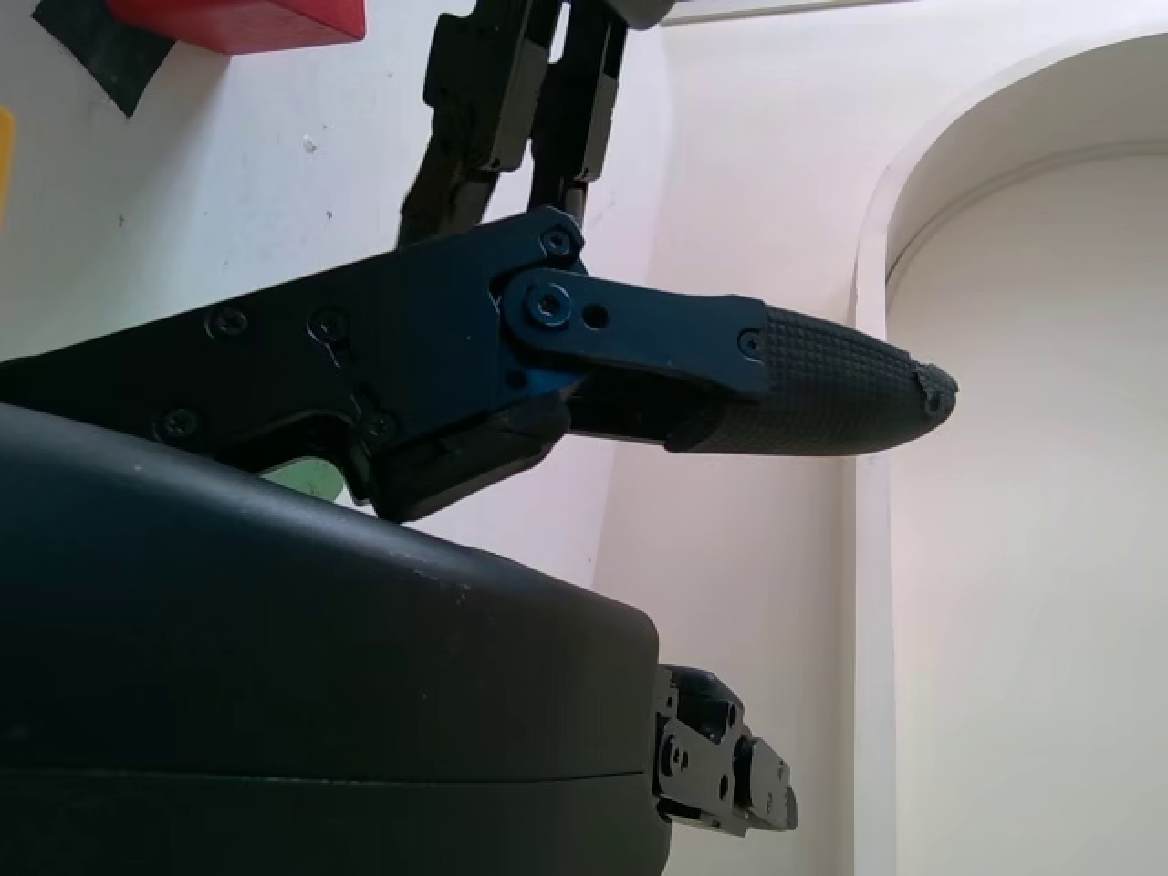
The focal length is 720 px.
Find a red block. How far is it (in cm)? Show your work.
Pixel: (241, 28)
Edge pixels: (137, 27), (364, 27)
Size in the image = 364 - 137 = 227 px
Real size ≈ 5.9 cm
Depth = focal length × real size / size in the image = 720 × 5.9 / 227 = 18.7 cm
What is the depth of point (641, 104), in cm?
75.1
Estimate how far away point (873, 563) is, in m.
0.53
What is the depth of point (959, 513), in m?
0.59
